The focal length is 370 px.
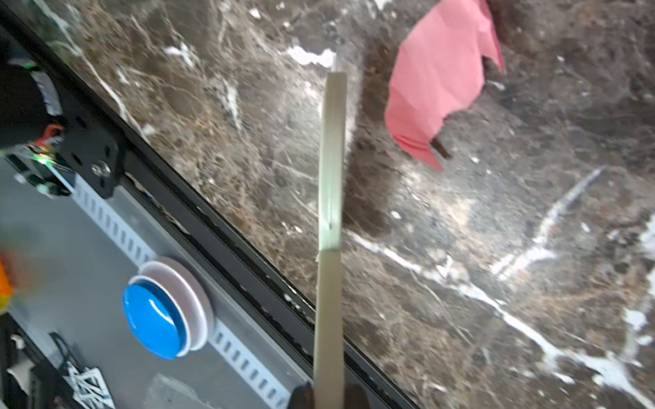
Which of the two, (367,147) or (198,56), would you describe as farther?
(198,56)

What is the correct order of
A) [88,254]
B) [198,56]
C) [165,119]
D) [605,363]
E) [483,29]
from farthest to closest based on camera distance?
[88,254] > [165,119] > [198,56] > [605,363] > [483,29]

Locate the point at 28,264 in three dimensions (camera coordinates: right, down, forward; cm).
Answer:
(-40.4, 7.6, 49.8)

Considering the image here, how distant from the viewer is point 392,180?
0.209m

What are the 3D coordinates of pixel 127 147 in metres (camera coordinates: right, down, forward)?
(-0.170, -0.045, 0.313)

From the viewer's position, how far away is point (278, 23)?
208 mm

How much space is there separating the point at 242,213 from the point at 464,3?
0.625 feet

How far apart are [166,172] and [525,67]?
0.258 metres

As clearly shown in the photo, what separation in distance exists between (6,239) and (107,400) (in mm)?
251

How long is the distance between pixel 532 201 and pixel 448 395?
135 millimetres

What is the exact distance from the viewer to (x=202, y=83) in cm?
25.0

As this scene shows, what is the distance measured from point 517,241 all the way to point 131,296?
301 millimetres

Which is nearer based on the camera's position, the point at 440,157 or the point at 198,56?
the point at 440,157

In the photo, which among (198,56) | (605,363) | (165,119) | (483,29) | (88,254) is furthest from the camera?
(88,254)

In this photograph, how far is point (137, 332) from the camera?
330 mm

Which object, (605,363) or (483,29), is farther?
(605,363)

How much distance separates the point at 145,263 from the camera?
331 mm

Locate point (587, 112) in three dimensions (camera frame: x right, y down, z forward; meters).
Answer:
(0.109, -0.036, 0.156)

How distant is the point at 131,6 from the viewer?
10.06 inches

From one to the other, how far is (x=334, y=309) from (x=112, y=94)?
0.288 metres

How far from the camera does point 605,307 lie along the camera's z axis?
0.589 ft

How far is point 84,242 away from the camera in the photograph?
401mm

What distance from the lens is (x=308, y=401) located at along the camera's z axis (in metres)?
0.087
